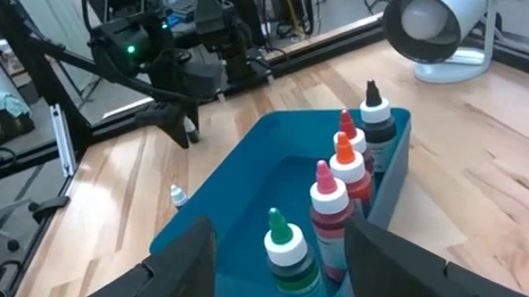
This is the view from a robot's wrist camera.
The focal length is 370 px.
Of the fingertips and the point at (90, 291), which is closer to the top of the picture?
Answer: the fingertips
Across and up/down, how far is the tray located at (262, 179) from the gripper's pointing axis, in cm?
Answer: right: 1.1 cm and down: 12.9 cm
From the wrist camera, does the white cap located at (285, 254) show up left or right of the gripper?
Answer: right
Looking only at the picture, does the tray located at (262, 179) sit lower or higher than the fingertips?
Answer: higher
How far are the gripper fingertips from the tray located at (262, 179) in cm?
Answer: ~37.4 cm
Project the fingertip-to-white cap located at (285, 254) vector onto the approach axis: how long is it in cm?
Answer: ~11.7 cm
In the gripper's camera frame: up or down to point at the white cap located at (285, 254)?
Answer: down
